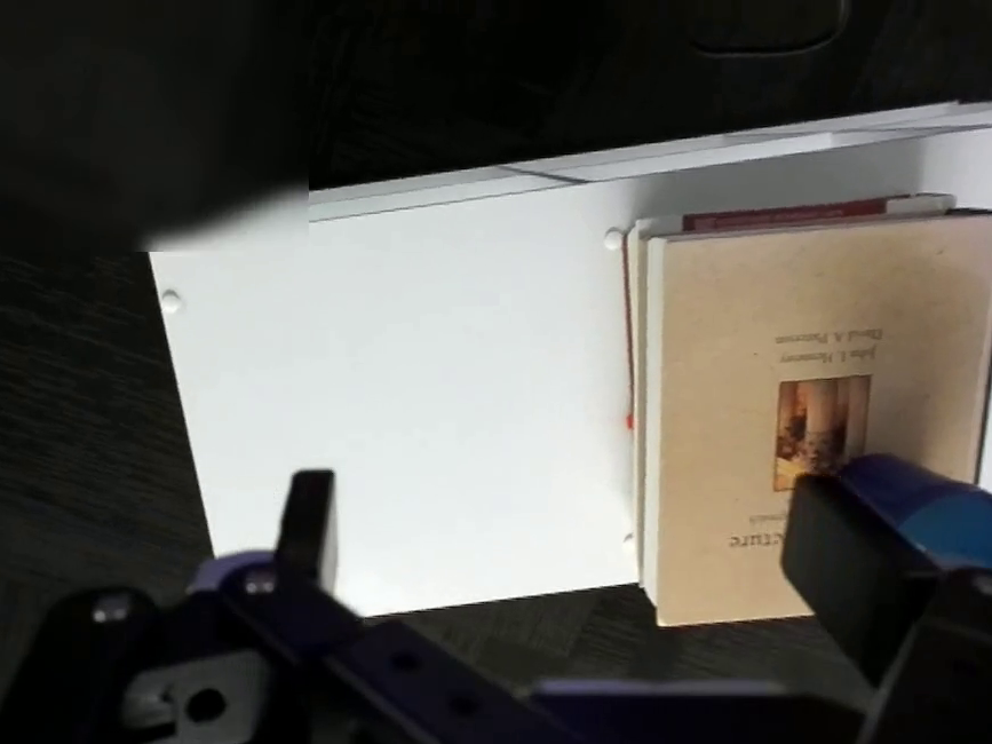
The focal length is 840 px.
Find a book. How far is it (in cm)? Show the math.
Position in the image: (727, 308)
Edges: (645, 417), (984, 420)
Size in the image = √((984 − 645)² + (420 − 417)²) = 339 px
Physical size ≈ 19.7 cm
Distance from the camera = focal length × physical size / size in the image = 840 × 19.7 / 339 = 48.8 cm
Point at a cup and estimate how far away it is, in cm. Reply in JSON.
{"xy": [962, 522], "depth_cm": 43.9}
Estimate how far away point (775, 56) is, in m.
1.090
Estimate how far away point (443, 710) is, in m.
0.084
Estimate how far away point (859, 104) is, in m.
1.109
